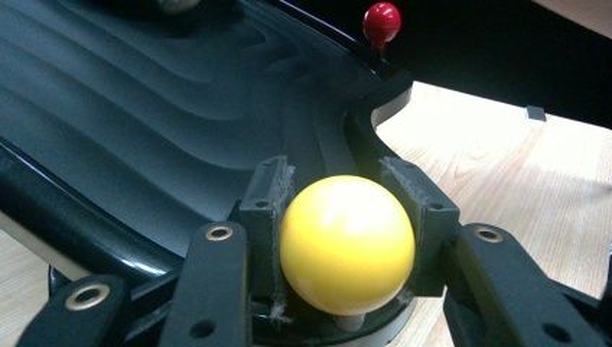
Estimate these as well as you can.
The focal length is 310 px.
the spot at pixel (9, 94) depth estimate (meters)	0.138
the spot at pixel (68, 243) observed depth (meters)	0.082
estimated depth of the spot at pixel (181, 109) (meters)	0.180
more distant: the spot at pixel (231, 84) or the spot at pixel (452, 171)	spot at pixel (452, 171)
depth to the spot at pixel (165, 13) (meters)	0.250
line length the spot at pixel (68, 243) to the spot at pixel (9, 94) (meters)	0.104
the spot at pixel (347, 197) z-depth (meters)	0.081
